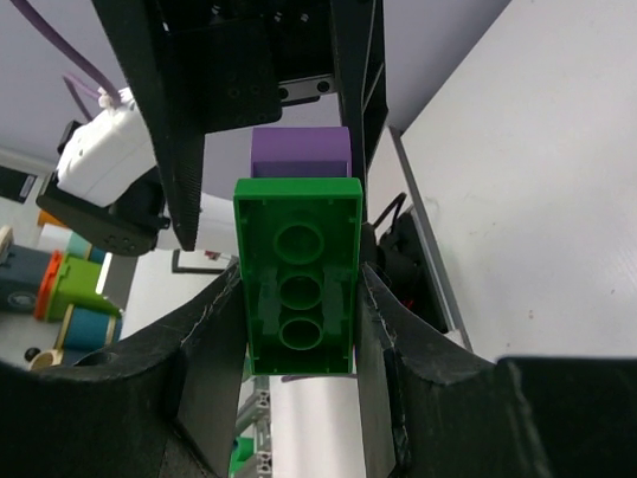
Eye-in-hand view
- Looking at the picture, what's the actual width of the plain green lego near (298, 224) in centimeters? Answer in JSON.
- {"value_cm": 3.1}
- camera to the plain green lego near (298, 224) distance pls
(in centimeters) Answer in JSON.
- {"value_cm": 11.7}
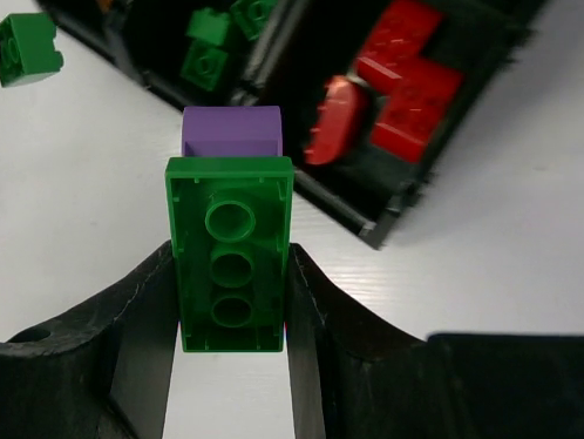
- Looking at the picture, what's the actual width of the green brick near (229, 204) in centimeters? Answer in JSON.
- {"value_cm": 3.1}
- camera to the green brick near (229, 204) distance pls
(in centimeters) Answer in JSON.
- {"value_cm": 12.8}
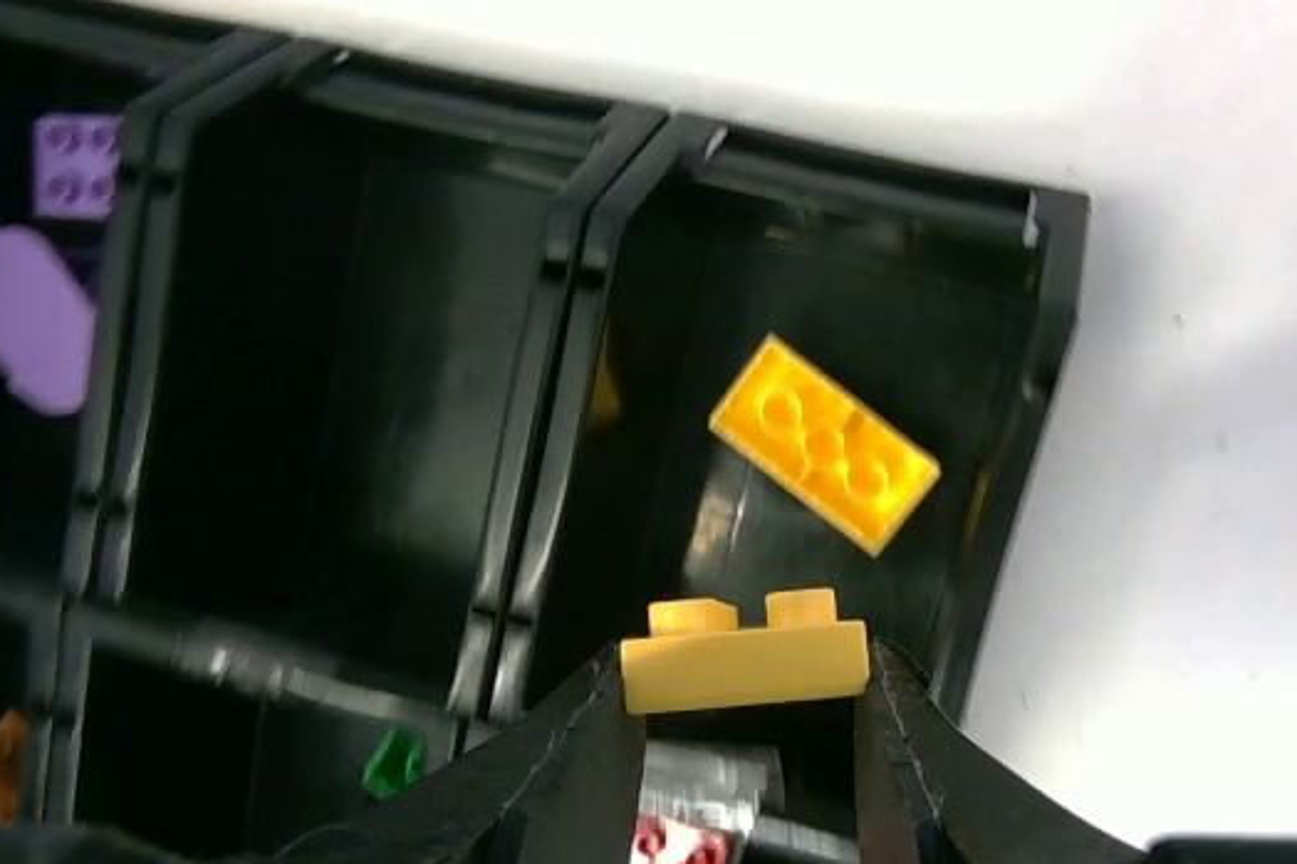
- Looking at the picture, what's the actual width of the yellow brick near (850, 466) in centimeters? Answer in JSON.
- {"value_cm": 3.3}
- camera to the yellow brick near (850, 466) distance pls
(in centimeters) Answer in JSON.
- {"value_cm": 28.6}
